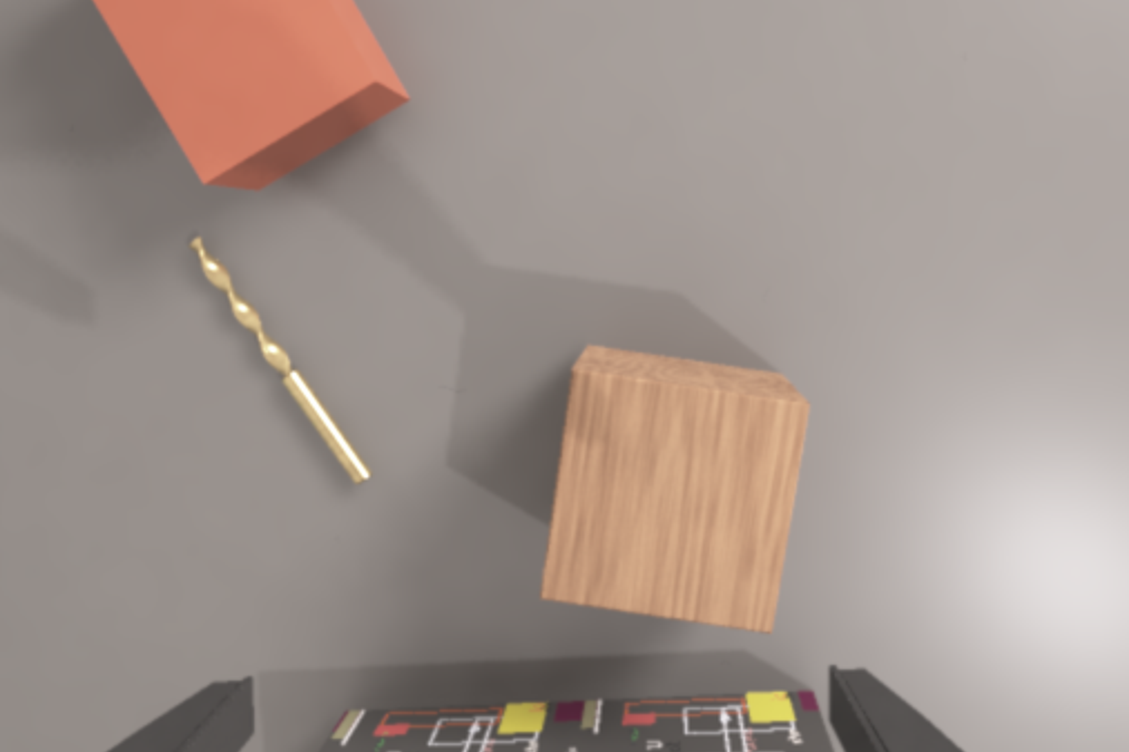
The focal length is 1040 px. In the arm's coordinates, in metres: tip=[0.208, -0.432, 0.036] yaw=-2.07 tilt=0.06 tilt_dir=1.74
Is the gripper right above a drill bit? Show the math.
Drill bit: pixel (282, 364)
Where the gripper would land: (579, 555)
Gap right in the picture ≈ -0.071 m
Gap up in the picture ≈ 0.032 m
Picture right, in the arm's axes = (cos(yaw), sin(yaw)) = (cos(-2.07), sin(-2.07)) = (-0.479, -0.878)
Picture up, in the arm's axes = (-sin(yaw), cos(yaw)) = (0.878, -0.479)
Move = gap right × picture right + gap up × picture up = -0.071 × (-0.479, -0.878) + 0.032 × (0.878, -0.479) = (0.062, 0.047) m
New position = tip + move = (0.208, -0.432) + (0.062, 0.047) = (0.270, -0.385) m
Length of the move = √(0.062² + 0.047²) = 0.078 m
Lined up (within 0.02 m)? 0.078 ≥ 0.02, so no
